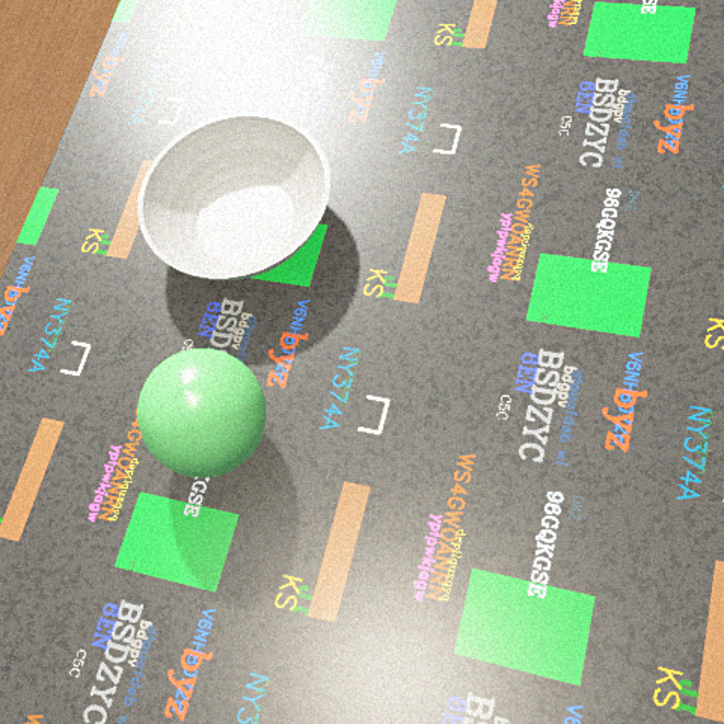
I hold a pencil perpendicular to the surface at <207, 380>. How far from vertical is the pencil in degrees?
about 21°

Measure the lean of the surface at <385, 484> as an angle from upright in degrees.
about 90°

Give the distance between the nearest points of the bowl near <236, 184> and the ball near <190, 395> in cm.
about 4.6 centimetres

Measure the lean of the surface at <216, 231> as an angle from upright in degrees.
about 90°

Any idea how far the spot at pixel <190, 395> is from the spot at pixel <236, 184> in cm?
about 17.8 centimetres

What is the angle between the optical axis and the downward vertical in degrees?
about 26°

